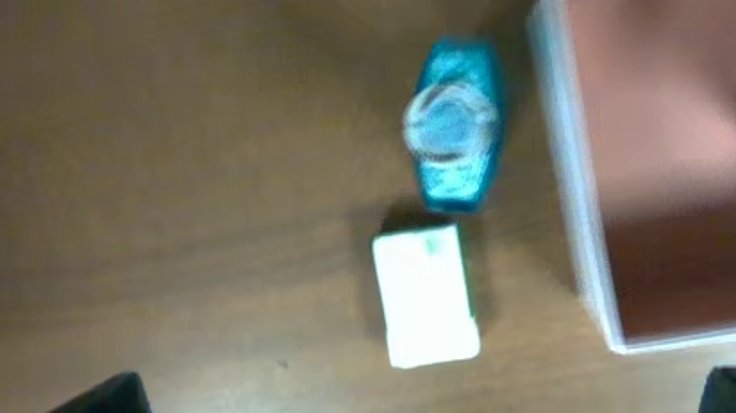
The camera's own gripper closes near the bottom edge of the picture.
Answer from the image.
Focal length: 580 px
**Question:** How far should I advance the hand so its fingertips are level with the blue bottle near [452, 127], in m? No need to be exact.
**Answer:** About 0.13 meters.

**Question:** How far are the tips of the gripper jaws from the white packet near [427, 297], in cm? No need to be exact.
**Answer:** About 28 centimeters.

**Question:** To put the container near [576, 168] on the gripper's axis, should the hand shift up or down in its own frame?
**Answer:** Down.

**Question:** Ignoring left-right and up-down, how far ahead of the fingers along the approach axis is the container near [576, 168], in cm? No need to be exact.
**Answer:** About 20 centimeters.

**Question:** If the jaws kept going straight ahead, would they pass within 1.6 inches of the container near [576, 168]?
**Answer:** No.

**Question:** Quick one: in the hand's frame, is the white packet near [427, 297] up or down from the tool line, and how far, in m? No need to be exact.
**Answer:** Down: 0.15 meters.

